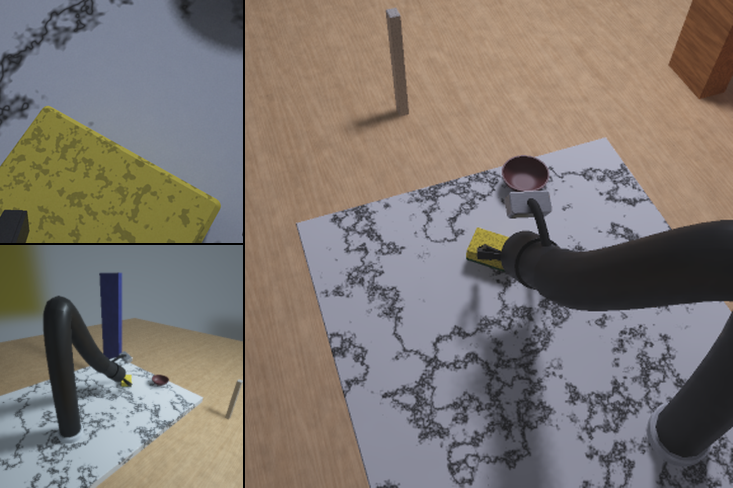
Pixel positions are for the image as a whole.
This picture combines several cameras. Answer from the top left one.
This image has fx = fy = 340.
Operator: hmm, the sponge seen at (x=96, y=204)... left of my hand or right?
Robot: Confirmed: left.
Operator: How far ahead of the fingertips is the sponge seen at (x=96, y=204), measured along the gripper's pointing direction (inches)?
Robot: 0.4 in.
